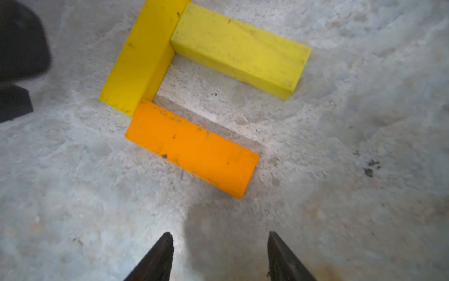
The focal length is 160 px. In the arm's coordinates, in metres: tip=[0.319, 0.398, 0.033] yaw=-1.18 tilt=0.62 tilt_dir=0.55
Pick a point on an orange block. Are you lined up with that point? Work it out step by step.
Orange block: at (217, 160)
Going straight down, the gripper lands at: (221, 229)
Gap right in the picture ≈ 0.000 m
Gap up in the picture ≈ 0.043 m
Picture right, in the arm's axes = (cos(yaw), sin(yaw)) = (cos(-1.18), sin(-1.18)) = (0.381, -0.925)
Picture up, in the arm's axes = (-sin(yaw), cos(yaw)) = (0.925, 0.381)
Move = gap right × picture right + gap up × picture up = 0.000 × (0.381, -0.925) + 0.043 × (0.925, 0.381) = (0.040, 0.016) m
Target = tip + move = (0.319, 0.398) + (0.040, 0.016) = (0.359, 0.414) m
Length of the move = √(0.040² + 0.016²) = 0.043 m
Lined up (within 0.02 m)? 0.043 ≥ 0.02, so no
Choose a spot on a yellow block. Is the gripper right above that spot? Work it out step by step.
Yellow block: at (259, 57)
Going straight down, the gripper lands at: (221, 229)
Gap right in the picture ≈ 0.027 m
Gap up in the picture ≈ 0.105 m
Picture right, in the arm's axes = (cos(yaw), sin(yaw)) = (cos(-1.18), sin(-1.18)) = (0.381, -0.925)
Picture up, in the arm's axes = (-sin(yaw), cos(yaw)) = (0.925, 0.381)
Move = gap right × picture right + gap up × picture up = 0.027 × (0.381, -0.925) + 0.105 × (0.925, 0.381) = (0.107, 0.015) m
Target = tip + move = (0.319, 0.398) + (0.107, 0.015) = (0.426, 0.413) m
Length of the move = √(0.107² + 0.015²) = 0.108 m
Lined up (within 0.02 m)? 0.108 ≥ 0.02, so no
